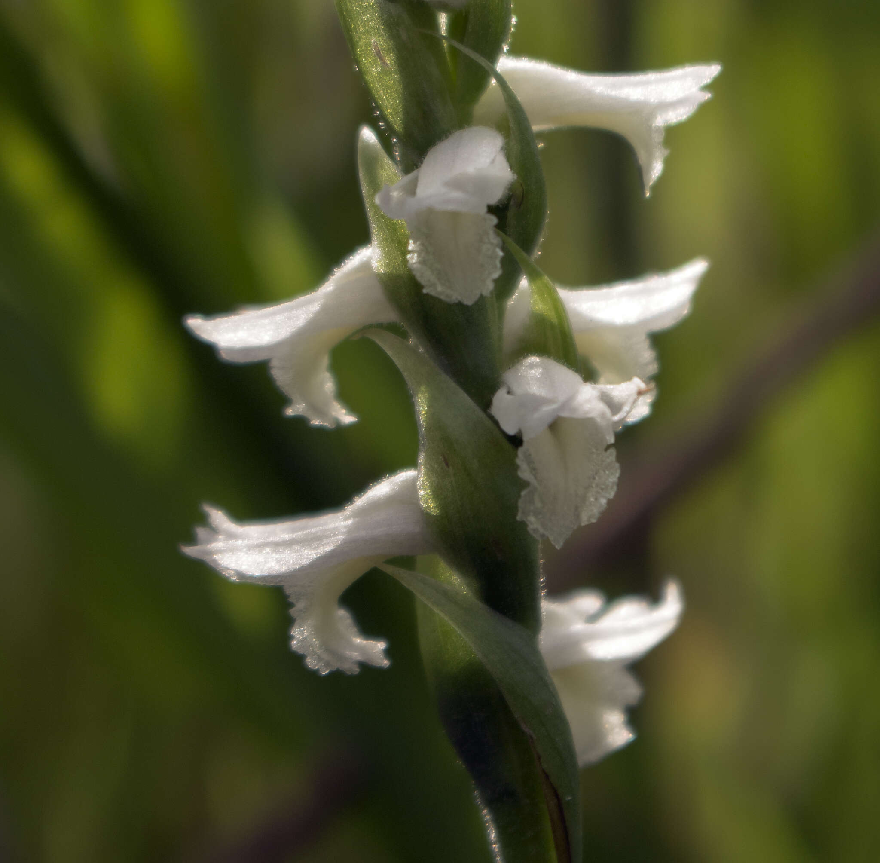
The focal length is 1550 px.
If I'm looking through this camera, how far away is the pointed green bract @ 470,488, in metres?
0.057 m
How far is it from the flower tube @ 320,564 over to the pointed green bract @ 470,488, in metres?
0.007 m
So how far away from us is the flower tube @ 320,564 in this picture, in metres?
0.060 m
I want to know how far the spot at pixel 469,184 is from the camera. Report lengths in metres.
0.053 m
